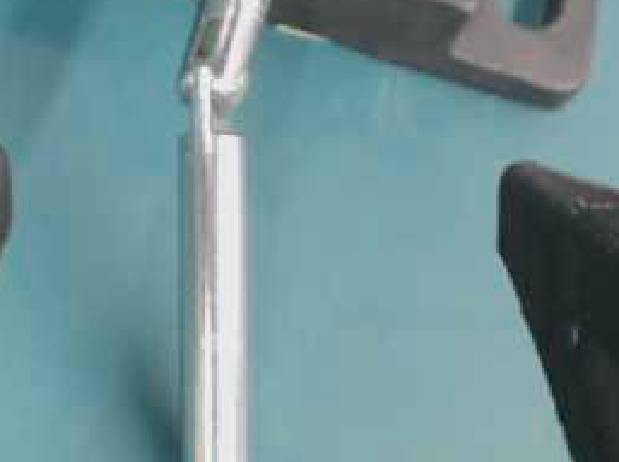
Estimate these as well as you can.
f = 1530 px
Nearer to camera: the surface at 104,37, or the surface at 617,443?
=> the surface at 617,443
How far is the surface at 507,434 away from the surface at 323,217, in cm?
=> 5.3 centimeters
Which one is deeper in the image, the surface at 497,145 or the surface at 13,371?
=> the surface at 497,145
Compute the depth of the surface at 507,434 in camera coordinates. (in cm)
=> 29.6 centimeters
